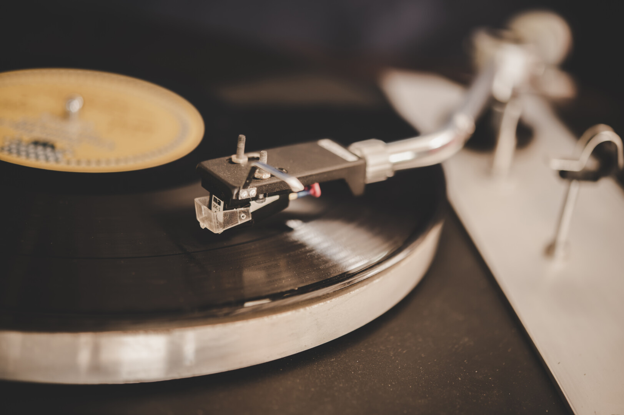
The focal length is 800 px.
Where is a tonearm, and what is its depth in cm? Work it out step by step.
Pixel: (376, 156)
Opposite edges: (198, 219), (566, 44)
Size in pixels = √((566 - 198)² + (219 - 44)²) = 407 px
Physical size ≈ 17.5 cm
Depth = focal length × physical size / size in pixels = 800 × 17.5 / 407 = 34.4 cm
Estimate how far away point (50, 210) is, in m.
0.33
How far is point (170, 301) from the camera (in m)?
0.29
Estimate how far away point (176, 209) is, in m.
0.34
